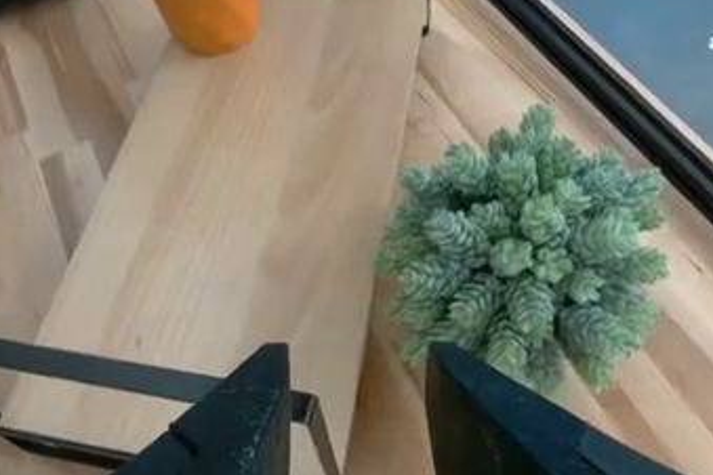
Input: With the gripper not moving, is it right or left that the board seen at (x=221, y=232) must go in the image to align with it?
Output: right
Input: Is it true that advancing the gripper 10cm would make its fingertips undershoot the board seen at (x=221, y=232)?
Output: yes
